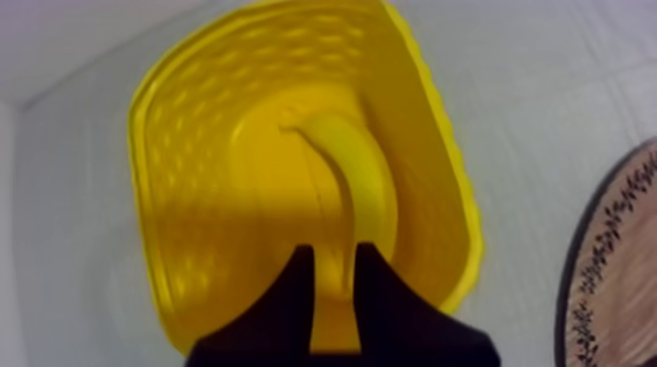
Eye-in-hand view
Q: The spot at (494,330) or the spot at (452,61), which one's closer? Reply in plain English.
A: Going with the spot at (494,330).
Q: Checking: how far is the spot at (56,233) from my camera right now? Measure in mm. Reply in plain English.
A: The spot at (56,233) sits about 357 mm away.
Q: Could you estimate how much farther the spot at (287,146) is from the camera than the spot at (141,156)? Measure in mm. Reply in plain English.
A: The spot at (287,146) is farther by 88 mm.
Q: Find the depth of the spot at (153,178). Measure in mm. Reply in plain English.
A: 237 mm from the camera.
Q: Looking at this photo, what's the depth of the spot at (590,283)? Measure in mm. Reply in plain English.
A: That's 245 mm.
